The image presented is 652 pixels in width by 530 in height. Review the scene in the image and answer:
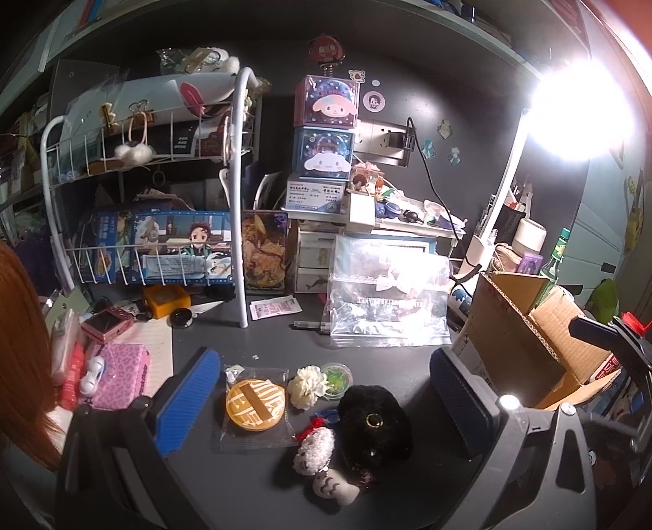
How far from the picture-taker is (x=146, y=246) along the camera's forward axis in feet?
1.02

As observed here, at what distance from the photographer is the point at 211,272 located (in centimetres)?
34.3

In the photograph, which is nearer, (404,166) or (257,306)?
(257,306)

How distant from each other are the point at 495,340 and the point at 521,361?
0.04m

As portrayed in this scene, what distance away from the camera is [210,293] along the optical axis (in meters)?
0.43

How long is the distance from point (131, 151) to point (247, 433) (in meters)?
0.34

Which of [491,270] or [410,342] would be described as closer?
[410,342]

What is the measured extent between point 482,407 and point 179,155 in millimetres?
346

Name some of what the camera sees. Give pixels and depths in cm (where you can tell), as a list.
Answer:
- clear sleeve [254,404]
- dark table [261,338]: 36.5 cm
- white fabric flower [307,385]: 27.2 cm
- small green-lidded cup [336,375]: 29.3 cm
- white wire rack [235,194]
- clear plastic bag [387,297]

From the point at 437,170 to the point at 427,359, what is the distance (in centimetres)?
45.0

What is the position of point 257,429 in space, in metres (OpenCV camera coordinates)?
(-0.073, 0.167, 0.229)

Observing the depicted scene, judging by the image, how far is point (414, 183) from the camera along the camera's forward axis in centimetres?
55.6

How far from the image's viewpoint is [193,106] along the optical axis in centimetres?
20.8

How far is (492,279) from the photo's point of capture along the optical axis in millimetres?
243

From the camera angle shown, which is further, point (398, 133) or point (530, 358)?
point (398, 133)

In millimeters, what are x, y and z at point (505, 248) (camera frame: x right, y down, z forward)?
(499, -74, 559)

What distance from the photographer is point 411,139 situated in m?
0.48

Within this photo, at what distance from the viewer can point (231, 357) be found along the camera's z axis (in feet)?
1.07
